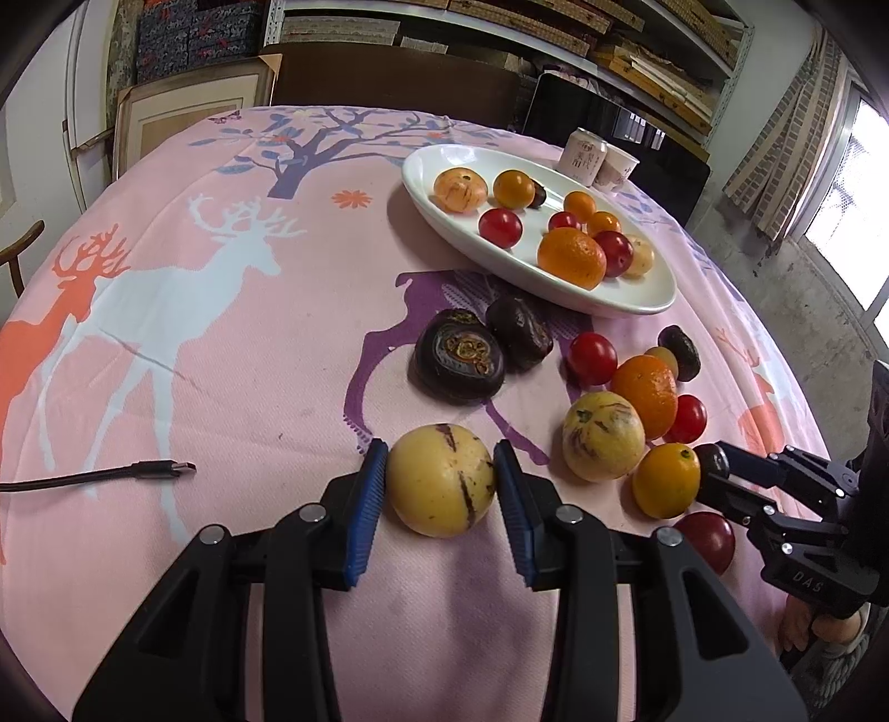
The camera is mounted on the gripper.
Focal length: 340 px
Q1. How much is the distance from the pink deer-print table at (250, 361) to the can at (582, 154) (inches)?
A1. 20.8 in

Q2. open gripper how much for the yellow striped fruit (inches)?
A2. 1.4 in

Q3. The yellow striped fruit at (439, 489) and the paper cup at (617, 167): distance (inches)?
A3. 22.7 in

